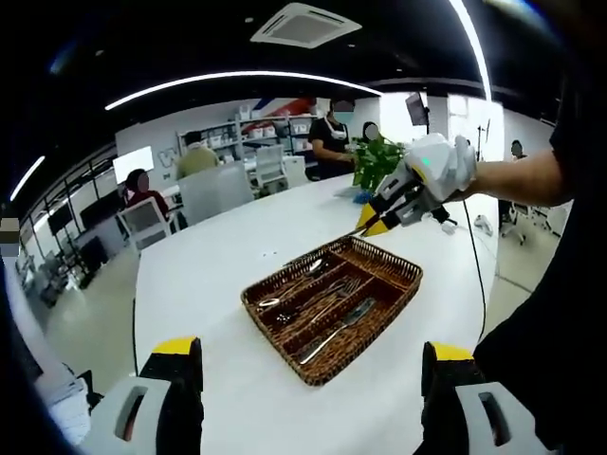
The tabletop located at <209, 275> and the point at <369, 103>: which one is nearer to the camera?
The tabletop located at <209, 275>
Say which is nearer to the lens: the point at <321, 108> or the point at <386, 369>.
The point at <386, 369>
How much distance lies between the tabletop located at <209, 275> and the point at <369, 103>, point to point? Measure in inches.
256.6 inches
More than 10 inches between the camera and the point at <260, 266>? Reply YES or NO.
YES
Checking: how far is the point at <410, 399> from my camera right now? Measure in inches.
8.9 inches
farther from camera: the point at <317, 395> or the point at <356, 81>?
The point at <356, 81>
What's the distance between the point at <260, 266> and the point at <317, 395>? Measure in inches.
15.6 inches
